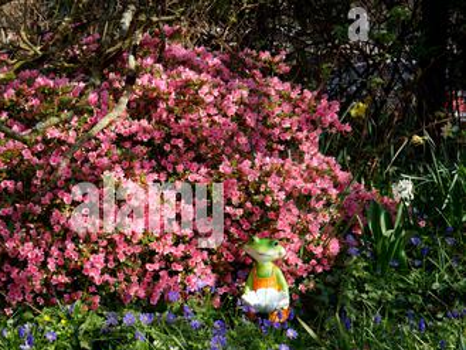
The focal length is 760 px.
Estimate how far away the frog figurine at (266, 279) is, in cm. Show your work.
Endpoints: (274, 239), (270, 320)
Real size ~ 34.1 cm
Apparent size = sqrt((274 - 270)**2 + (320 - 239)**2) = 81 px
Distance = focal length * real size / apparent size = 760 * 34.1 / 81 = 320.0 cm
